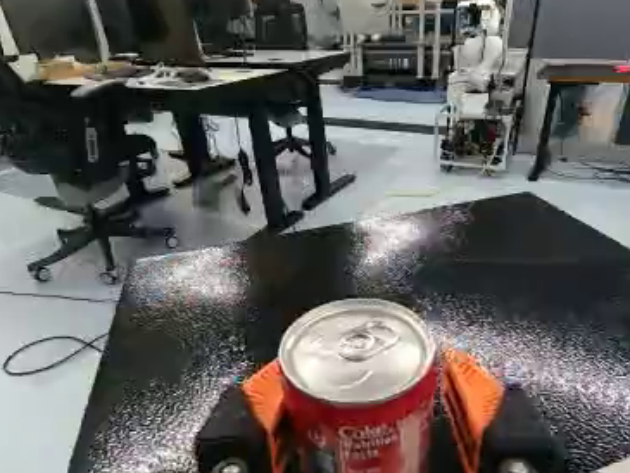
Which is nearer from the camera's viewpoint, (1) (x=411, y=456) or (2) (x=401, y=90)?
(1) (x=411, y=456)

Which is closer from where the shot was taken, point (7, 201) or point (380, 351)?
point (380, 351)

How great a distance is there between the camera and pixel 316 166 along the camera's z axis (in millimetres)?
2575

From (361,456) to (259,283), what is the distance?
24.8 centimetres

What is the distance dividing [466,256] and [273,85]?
4.708 feet

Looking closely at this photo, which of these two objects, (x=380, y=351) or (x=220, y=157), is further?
(x=220, y=157)

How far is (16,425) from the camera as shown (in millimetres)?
1273

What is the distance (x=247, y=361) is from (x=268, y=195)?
1919mm

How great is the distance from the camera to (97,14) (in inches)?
91.17

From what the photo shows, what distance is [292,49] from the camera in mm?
2472

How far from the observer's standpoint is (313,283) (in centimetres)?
36.6

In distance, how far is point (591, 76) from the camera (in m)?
2.329

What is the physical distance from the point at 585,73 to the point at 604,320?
109.77 inches

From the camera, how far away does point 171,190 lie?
9.940 ft

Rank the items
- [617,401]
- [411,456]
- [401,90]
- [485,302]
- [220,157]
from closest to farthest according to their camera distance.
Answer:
1. [411,456]
2. [617,401]
3. [485,302]
4. [220,157]
5. [401,90]

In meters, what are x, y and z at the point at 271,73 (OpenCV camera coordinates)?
(-0.147, -0.592, 1.668)

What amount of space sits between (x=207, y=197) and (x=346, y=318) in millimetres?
2814

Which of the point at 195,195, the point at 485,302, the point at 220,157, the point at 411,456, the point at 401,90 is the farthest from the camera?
the point at 401,90

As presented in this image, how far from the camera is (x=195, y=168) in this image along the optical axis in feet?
10.783

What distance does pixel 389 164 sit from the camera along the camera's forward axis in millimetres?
3241

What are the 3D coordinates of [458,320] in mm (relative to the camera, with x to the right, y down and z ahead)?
(110, 64, 300)

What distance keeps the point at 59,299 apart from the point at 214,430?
6.732 feet

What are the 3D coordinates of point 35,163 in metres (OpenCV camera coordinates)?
(-1.076, -0.270, 1.820)
